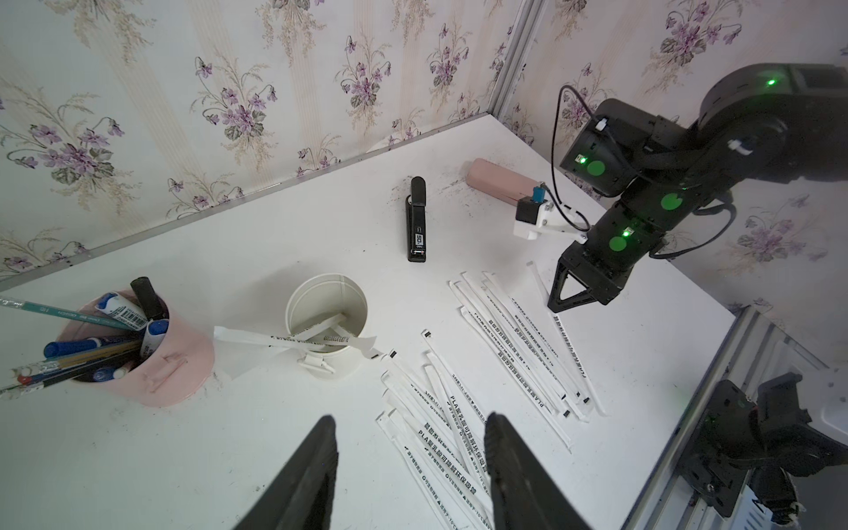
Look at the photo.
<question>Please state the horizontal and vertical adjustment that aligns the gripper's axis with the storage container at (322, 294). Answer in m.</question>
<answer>Move 0.13 meters left and 0.12 meters down.</answer>
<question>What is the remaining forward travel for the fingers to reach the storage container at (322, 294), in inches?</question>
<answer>Approx. 10 inches.</answer>
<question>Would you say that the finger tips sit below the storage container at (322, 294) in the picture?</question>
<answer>Yes.</answer>
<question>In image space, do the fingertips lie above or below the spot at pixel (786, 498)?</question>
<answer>The fingertips appear above the spot at pixel (786, 498) in the picture.</answer>
